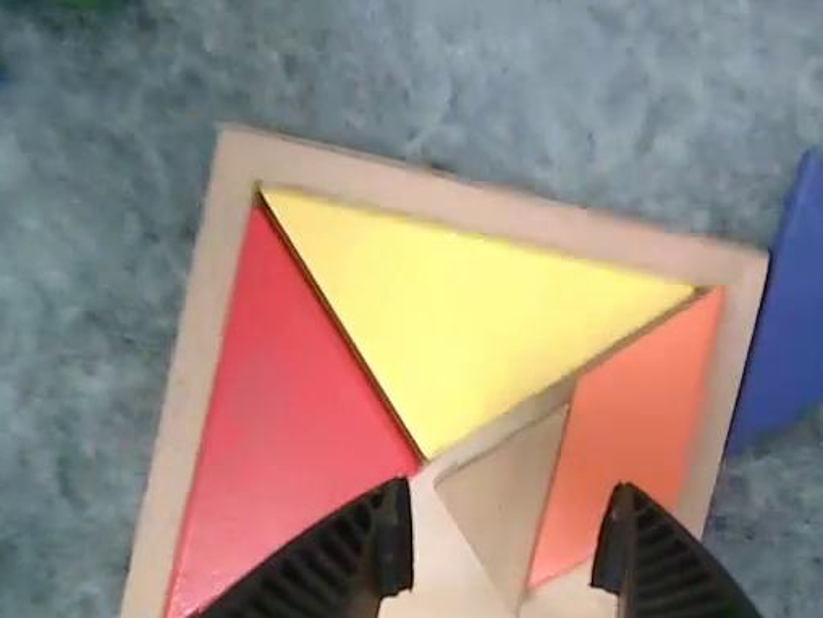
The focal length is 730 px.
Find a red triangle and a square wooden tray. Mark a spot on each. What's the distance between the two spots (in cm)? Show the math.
Red triangle: pixel (280, 427), depth ≈ 16.4 cm
Square wooden tray: pixel (230, 196), depth ≈ 16.4 cm
Gap across the image ≈ 5.3 cm
Depth gap = 16.4 - 16.4 = 0.0 cm
Total distance = √(gap across the image² + depth gap²) = √(5.3² + 0.0²) = 5.3 cm
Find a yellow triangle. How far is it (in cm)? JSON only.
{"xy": [458, 308], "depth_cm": 16.0}
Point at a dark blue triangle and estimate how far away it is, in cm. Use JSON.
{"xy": [822, 316], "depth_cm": 15.6}
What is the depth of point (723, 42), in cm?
16.2
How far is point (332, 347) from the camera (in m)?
0.163
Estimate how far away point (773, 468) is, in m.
0.166
